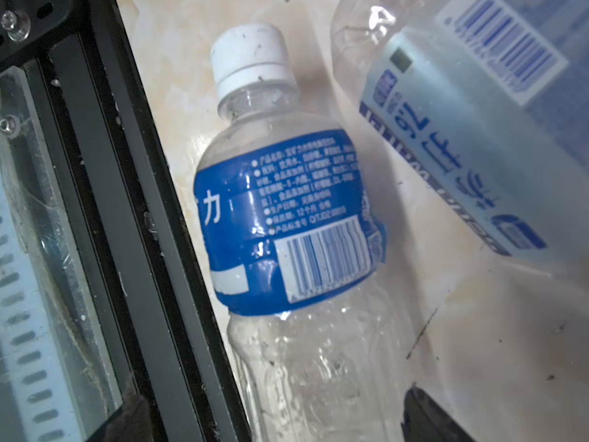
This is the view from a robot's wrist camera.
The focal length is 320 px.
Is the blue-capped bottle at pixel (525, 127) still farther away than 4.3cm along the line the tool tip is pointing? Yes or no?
No
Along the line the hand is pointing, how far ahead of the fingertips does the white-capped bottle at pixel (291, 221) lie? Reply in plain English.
About 2cm along the axis.
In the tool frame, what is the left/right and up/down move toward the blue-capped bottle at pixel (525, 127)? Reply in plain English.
The alignment correction needed for the blue-capped bottle at pixel (525, 127) in the gripper frame is 7cm to the right and 7cm up.
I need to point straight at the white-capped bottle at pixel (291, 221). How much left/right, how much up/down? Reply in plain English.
You'd go 1cm to the right and 5cm up.
